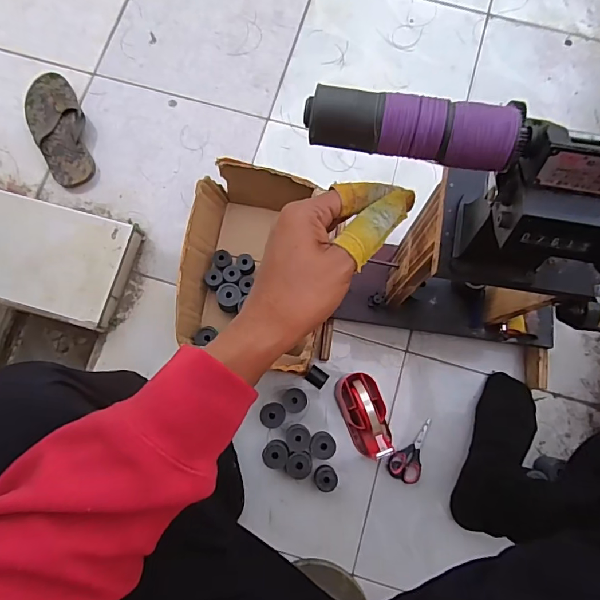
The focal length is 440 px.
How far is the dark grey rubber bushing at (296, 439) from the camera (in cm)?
79.2
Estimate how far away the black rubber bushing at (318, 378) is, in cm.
81.9
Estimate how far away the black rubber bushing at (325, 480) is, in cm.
78.1
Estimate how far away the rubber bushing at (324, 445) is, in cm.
78.7
